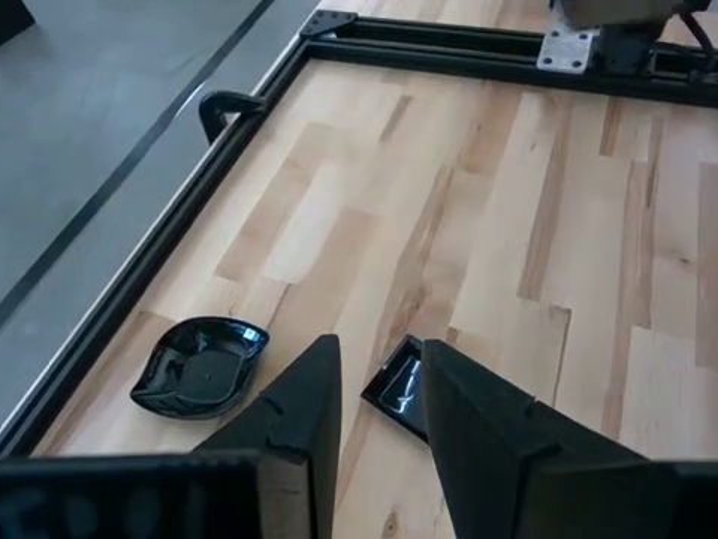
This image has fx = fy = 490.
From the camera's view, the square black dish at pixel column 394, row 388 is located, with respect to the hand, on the right.
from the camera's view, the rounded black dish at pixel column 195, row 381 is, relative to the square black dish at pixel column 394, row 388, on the left.
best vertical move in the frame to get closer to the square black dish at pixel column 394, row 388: down
